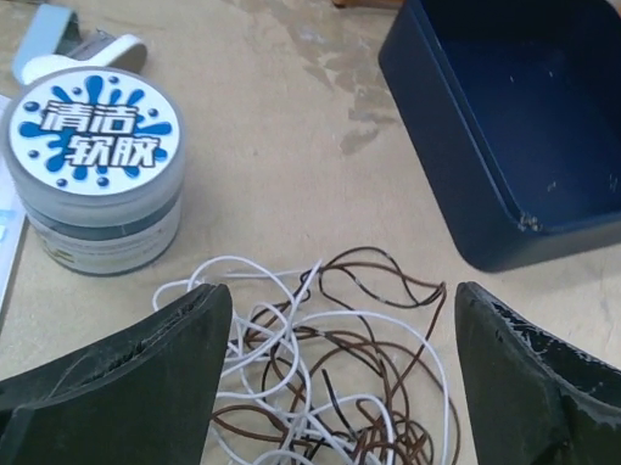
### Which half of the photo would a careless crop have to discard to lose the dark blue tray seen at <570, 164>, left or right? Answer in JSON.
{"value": "right"}

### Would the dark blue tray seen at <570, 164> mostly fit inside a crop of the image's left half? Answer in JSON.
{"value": "no"}

